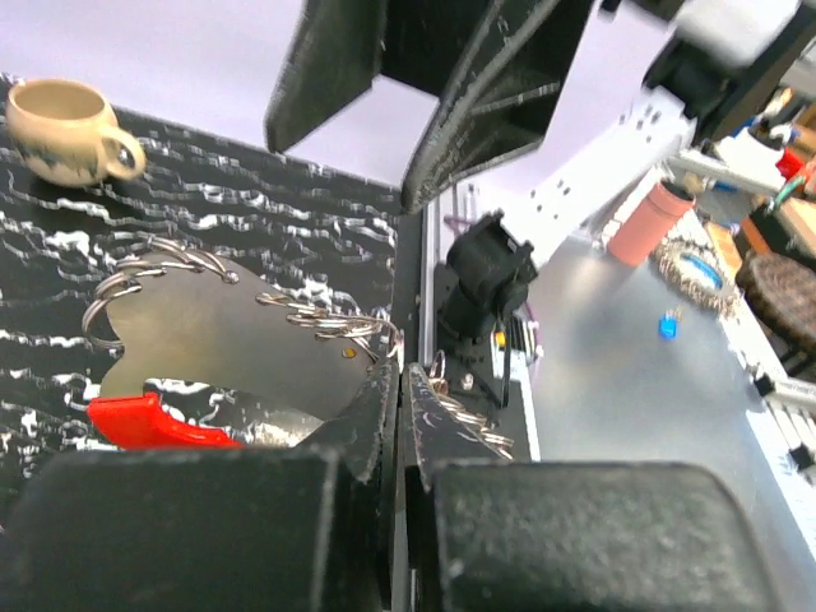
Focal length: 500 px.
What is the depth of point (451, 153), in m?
0.158
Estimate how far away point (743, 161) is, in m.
1.239
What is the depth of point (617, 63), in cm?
68.5
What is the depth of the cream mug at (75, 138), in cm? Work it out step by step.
True span ~ 11.3 cm
Edge pixels: (67, 81), (82, 184)
Span in the image = sqrt((82 - 67)**2 + (184 - 81)**2) = 104 px
Distance = focal length * true span / span in the image = 500 * 11.3 / 104 = 54.3 cm
